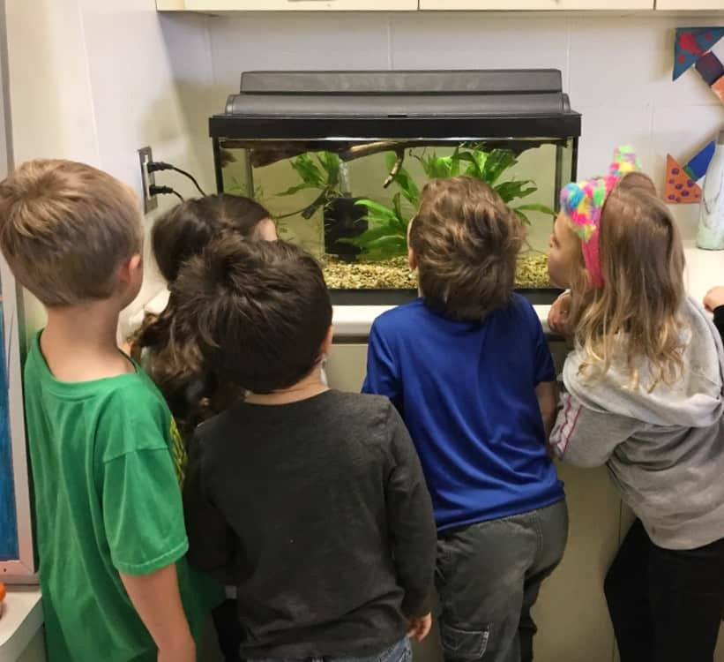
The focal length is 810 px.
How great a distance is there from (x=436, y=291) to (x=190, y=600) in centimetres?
57

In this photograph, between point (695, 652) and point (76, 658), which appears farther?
point (695, 652)

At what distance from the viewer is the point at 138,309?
4.86 feet

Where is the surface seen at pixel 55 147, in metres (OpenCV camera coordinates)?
(-0.46, -0.27, 1.20)

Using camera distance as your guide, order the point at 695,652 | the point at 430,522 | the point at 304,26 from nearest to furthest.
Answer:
the point at 430,522 → the point at 695,652 → the point at 304,26

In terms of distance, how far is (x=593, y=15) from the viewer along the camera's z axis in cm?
184

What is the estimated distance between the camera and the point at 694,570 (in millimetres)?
1323

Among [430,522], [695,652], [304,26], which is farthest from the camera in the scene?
[304,26]

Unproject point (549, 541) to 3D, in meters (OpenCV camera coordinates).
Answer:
(0.29, 0.33, 1.25)

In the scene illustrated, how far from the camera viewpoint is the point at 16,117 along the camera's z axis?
1107 mm

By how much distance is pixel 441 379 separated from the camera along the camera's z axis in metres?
1.21

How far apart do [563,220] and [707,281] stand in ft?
1.51

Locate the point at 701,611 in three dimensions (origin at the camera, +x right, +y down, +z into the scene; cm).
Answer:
(57, 47, 136)

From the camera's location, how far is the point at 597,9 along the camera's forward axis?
5.31 feet

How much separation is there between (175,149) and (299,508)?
1.06 metres

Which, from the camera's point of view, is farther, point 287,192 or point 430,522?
point 287,192

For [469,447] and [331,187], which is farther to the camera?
[331,187]

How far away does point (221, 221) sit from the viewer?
1.24 m

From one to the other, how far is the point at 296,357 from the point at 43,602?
56 centimetres

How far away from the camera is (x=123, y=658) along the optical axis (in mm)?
1115

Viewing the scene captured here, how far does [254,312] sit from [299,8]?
92cm

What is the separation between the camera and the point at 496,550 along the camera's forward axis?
1211 millimetres

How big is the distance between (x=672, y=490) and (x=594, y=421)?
0.59 ft
